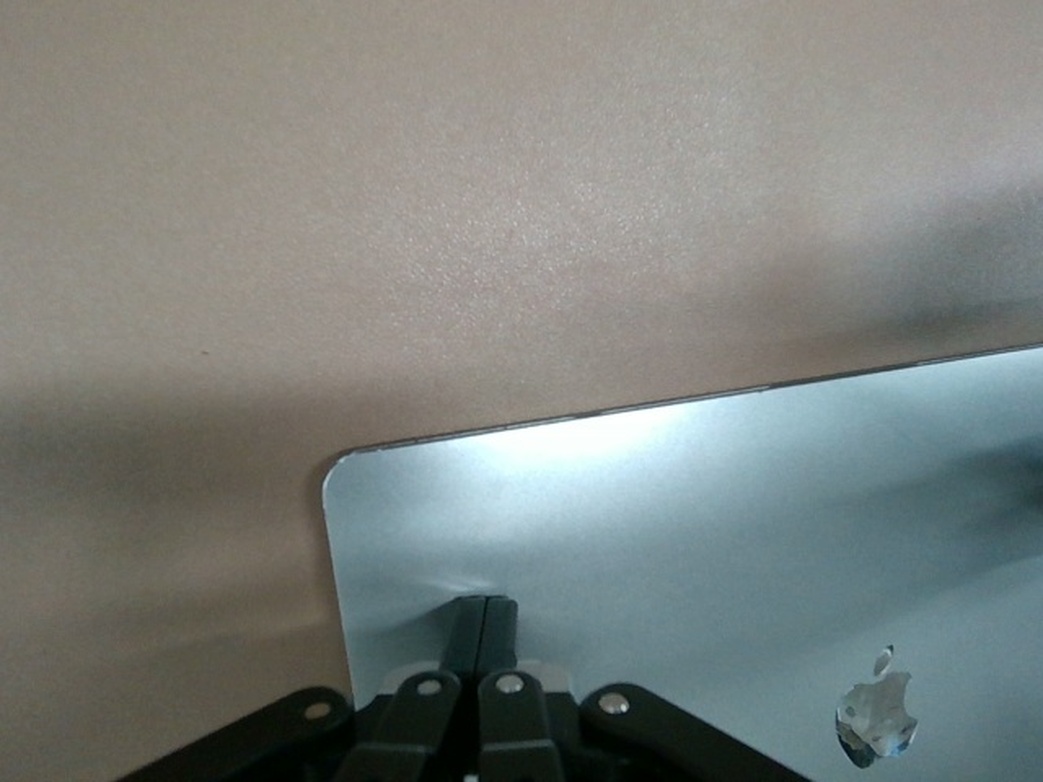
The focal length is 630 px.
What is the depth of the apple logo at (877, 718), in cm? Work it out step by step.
Actual span ≈ 3.0 cm
Edges: (847, 753), (907, 686)
Span in the image = √((907 - 847)² + (753 - 686)²) = 90 px
Depth = focal length × actual span / span in the image = 630 × 3.0 / 90 = 21.0 cm
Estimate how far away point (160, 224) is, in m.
0.143
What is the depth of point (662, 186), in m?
0.173
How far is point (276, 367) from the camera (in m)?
0.152
